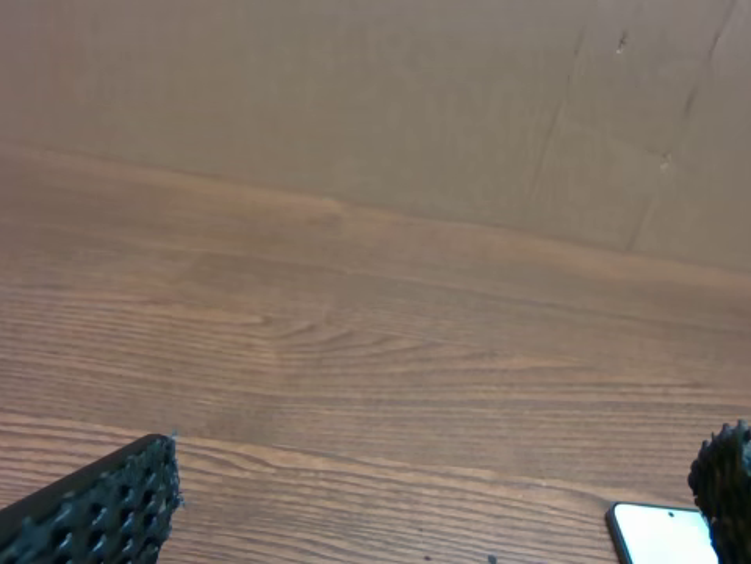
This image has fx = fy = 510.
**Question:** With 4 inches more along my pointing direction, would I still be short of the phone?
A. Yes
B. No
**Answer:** A

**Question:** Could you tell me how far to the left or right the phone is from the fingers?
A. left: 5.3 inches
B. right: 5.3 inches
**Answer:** B

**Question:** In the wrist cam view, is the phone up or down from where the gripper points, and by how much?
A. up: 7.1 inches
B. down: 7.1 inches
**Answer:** B

